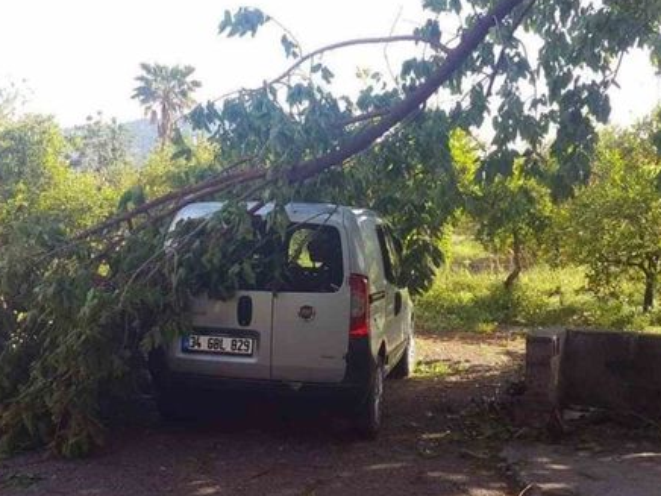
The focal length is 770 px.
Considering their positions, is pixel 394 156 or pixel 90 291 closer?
pixel 90 291

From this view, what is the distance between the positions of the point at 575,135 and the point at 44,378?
476 cm

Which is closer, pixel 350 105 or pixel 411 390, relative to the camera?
pixel 350 105

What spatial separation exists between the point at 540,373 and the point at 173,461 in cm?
306

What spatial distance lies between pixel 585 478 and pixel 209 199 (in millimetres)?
3885

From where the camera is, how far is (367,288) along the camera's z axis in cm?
579

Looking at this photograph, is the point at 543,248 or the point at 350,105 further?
the point at 543,248

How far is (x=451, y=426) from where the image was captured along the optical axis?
6.77 meters

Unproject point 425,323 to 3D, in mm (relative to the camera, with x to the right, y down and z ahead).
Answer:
(1875, 1501, 15213)

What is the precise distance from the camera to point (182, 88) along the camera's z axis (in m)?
53.9

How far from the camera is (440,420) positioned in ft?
23.0

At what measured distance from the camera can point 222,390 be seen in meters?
5.88

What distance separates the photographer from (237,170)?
6.87m

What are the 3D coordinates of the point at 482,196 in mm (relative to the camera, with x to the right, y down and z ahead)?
(2777, -940, 14034)

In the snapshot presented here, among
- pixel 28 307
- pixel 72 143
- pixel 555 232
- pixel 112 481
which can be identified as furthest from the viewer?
pixel 72 143

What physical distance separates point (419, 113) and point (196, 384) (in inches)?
116

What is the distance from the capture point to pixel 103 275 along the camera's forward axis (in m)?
6.31

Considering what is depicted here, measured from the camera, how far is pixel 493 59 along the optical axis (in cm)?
667

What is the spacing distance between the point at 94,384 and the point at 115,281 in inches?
34.8

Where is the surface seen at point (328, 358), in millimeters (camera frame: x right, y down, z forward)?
(-17, 824, 5708)

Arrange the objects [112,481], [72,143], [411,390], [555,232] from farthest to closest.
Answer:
[72,143], [555,232], [411,390], [112,481]

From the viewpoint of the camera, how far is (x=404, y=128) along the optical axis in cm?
683

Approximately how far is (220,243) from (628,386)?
3.83m
